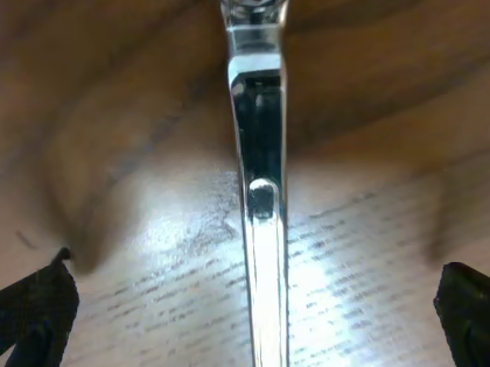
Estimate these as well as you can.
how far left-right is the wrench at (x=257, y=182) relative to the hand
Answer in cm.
0.1 cm right to line up with the wrench at (x=257, y=182).
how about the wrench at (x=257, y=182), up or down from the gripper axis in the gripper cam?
Direction: up.
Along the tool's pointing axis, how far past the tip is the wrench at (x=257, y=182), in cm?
Close to 0.5 cm.
